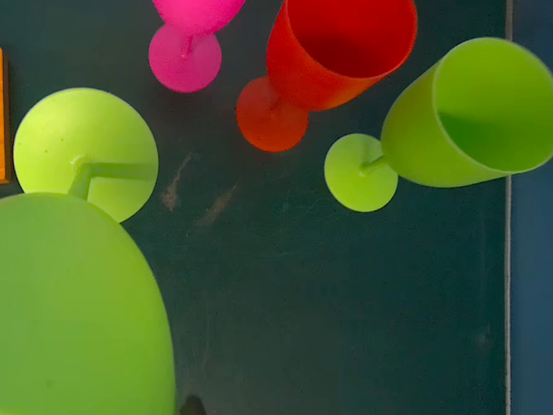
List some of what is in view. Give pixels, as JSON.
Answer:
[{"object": "red glass", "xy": [338, 28]}]

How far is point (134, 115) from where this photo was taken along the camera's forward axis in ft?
0.546

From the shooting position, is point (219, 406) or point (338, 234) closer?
point (219, 406)

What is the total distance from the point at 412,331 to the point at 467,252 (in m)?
0.095

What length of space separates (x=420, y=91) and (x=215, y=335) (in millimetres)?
245

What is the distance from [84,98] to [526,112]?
288mm

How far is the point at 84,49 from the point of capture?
1.237ft

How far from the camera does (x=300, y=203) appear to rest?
0.426 metres

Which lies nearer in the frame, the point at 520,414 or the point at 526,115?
the point at 526,115

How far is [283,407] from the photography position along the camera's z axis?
1.280 feet

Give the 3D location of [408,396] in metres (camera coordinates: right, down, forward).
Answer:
(0.112, 0.161, 0.429)

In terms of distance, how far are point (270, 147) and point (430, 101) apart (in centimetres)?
16.9

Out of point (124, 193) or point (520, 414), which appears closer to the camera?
point (124, 193)

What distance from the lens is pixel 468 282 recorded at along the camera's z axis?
467mm

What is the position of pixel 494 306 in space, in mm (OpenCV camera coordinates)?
(198, 88, 472)

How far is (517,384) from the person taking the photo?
51.1cm

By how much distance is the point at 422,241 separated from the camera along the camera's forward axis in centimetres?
45.9

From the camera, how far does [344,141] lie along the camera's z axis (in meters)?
0.447
